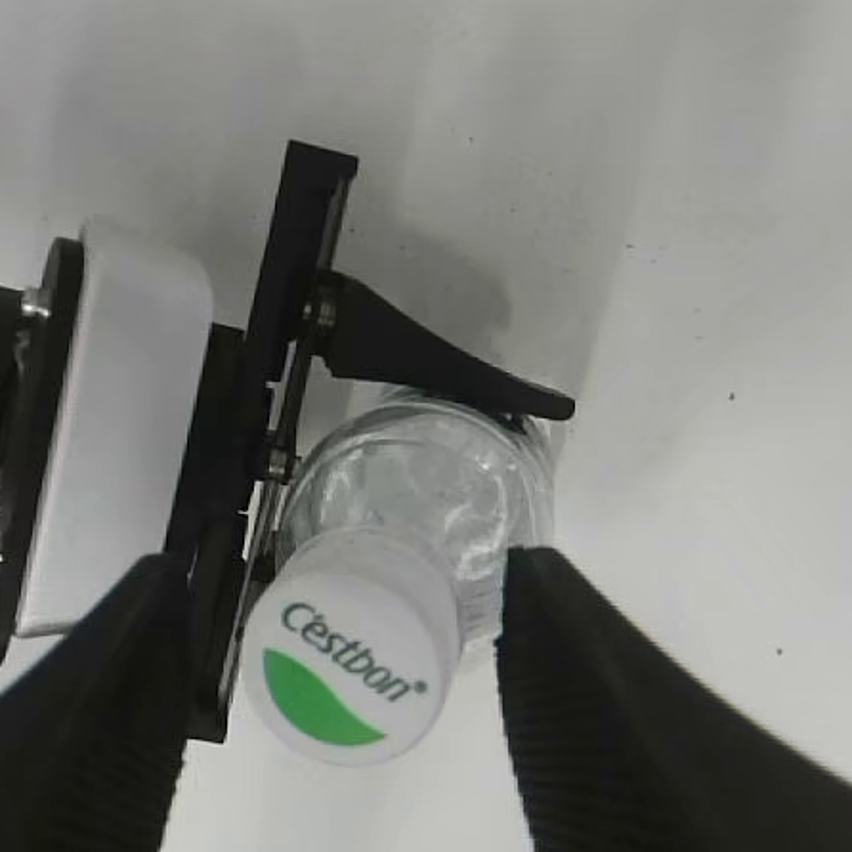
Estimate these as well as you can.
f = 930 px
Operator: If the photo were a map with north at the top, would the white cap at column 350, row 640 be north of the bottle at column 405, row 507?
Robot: no
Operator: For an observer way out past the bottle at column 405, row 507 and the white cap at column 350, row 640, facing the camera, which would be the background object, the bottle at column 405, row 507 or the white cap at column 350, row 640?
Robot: the white cap
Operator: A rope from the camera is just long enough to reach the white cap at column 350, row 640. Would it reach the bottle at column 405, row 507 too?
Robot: no
